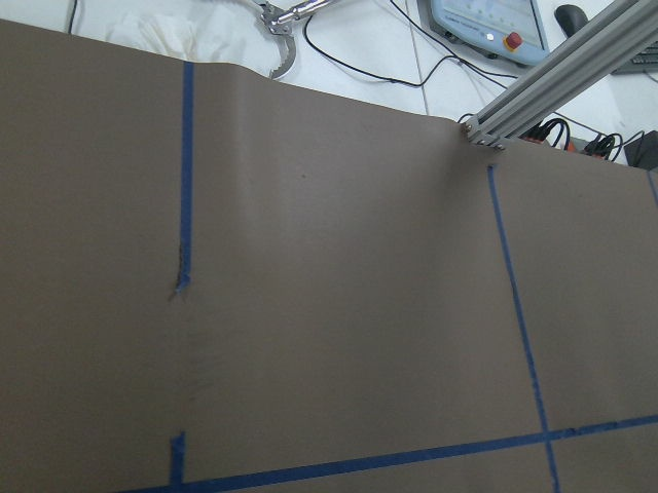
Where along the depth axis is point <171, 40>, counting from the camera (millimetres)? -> Approximately 608 mm
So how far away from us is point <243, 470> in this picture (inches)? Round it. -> Approximately 15 in
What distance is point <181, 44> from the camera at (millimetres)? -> Approximately 613 mm
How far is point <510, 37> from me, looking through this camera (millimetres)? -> Approximately 908 mm
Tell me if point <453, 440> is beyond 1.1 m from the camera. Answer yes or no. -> No
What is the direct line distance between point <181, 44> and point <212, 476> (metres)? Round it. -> Approximately 0.51 m
